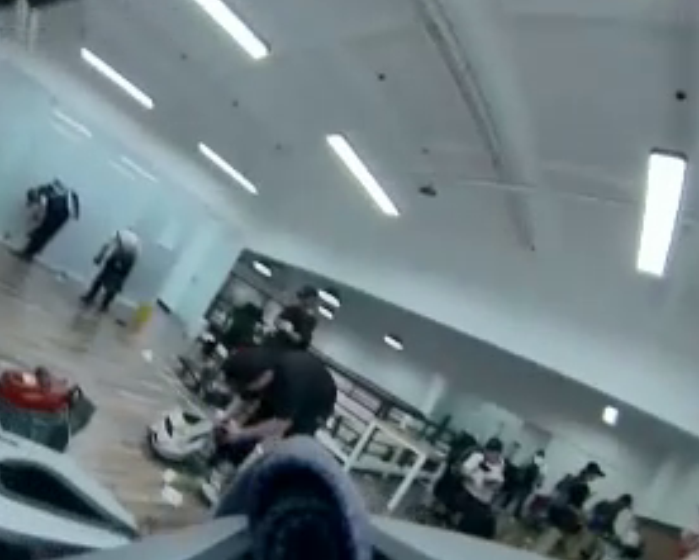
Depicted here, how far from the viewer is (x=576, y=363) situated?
372.5 cm

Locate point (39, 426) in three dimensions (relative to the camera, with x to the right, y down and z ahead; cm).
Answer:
(-119.0, 54.3, 112.7)

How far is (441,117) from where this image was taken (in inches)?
149.46

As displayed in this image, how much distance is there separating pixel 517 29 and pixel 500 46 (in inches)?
8.48

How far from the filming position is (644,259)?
2.498 m

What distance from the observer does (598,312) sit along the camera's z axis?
12.561 feet

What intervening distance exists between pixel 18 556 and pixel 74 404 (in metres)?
1.660

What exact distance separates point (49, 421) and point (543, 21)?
3472 mm

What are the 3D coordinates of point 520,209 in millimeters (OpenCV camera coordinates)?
(1797, -764, 3955)

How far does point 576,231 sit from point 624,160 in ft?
3.944

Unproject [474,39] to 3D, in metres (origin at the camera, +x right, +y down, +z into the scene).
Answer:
(0.947, -1.786, 2.638)

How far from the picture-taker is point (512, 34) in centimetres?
243.6

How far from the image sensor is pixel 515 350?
13.667 feet

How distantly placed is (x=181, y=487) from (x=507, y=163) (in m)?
3.781

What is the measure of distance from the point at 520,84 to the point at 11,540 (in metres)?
3.460

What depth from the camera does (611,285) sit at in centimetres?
386.4

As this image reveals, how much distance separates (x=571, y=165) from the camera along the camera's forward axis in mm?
3170

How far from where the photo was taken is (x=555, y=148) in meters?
3.120
